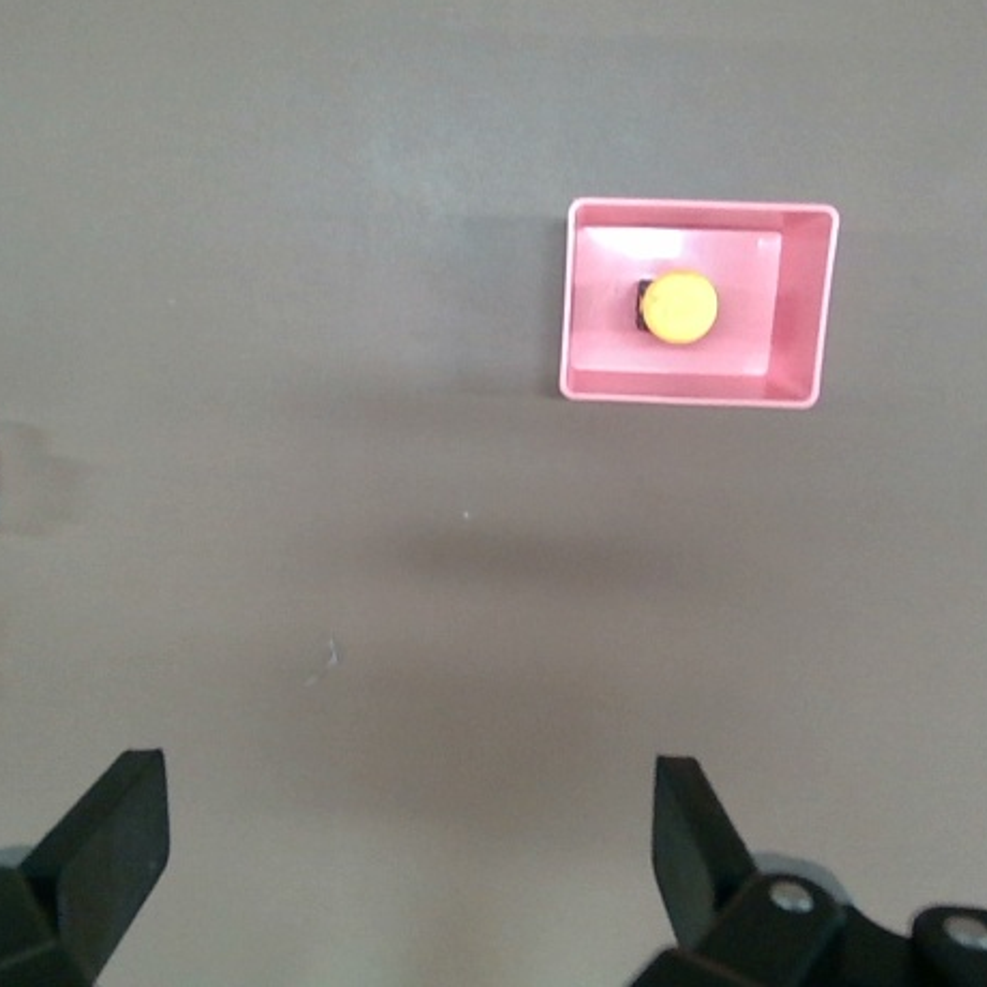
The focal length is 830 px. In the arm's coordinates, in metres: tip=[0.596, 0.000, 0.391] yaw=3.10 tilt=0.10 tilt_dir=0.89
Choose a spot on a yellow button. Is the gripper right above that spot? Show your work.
Yellow button: pixel (679, 305)
Going straight down, the gripper lands at: (487, 446)
Offset right in the image ≈ 0.106 m
Offset up in the image ≈ 0.090 m
Image right, in the arm's axes = (cos(yaw), sin(yaw)) = (cos(3.10), sin(3.10)) = (-0.999, 0.042)
Image up, in the arm's axes = (-sin(yaw), cos(yaw)) = (-0.042, -0.999)
Move = offset right × image right + offset up × image up = 0.106 × (-0.999, 0.042) + 0.090 × (-0.042, -0.999) = (-0.110, -0.085) m
Target = tip + move = (0.596, 0.000) + (-0.110, -0.085) = (0.486, -0.085) m
Length of the move = √((-0.110)² + (-0.085)²) = 0.139 m
Lined up (within 0.02 m)? 0.139 ≥ 0.02, so no
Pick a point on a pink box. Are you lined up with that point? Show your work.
Pink box: pixel (764, 256)
Going straight down, the gripper lands at: (487, 446)
Offset right in the image ≈ 0.173 m
Offset up in the image ≈ 0.120 m
Image right, in the arm's axes = (cos(yaw), sin(yaw)) = (cos(3.10), sin(3.10)) = (-0.999, 0.042)
Image up, in the arm's axes = (-sin(yaw), cos(yaw)) = (-0.042, -0.999)
Move = offset right × image right + offset up × image up = 0.173 × (-0.999, 0.042) + 0.120 × (-0.042, -0.999) = (-0.178, -0.113) m
Target = tip + move = (0.596, 0.000) + (-0.178, -0.113) = (0.418, -0.113) m
Length of the move = √((-0.178)² + (-0.113)²) = 0.211 m
Lined up (within 0.02 m)? 0.211 ≥ 0.02, so no
